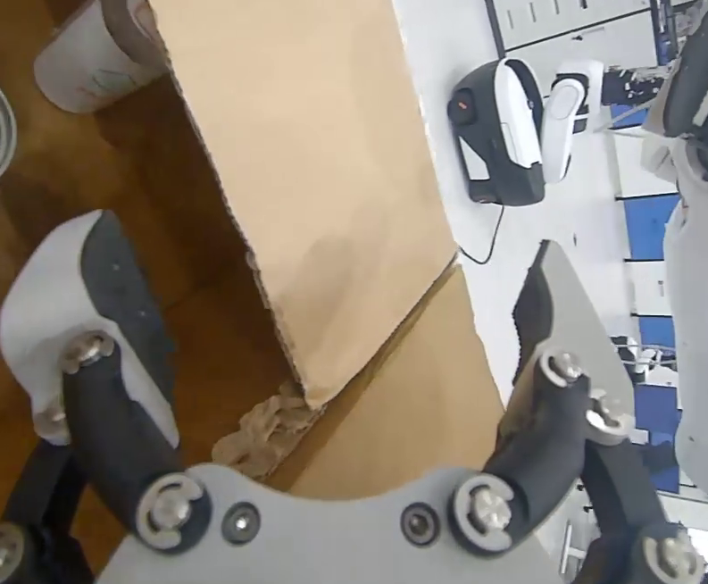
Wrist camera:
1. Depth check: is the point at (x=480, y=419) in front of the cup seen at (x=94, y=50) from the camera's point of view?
Nope
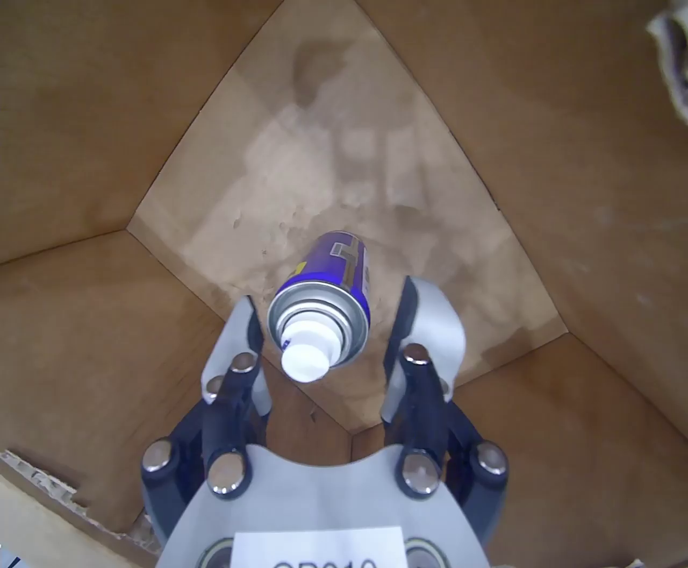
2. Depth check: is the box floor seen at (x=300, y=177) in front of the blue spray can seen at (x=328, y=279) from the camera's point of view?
Nope
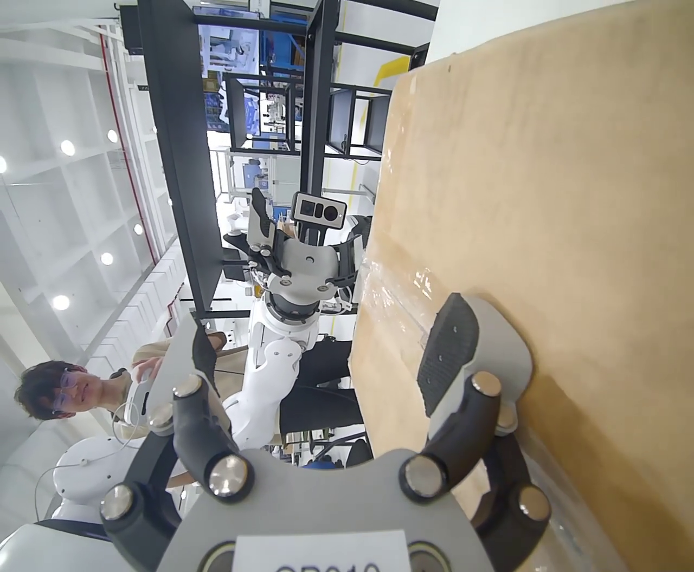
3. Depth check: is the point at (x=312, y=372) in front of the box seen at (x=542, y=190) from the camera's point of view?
Nope
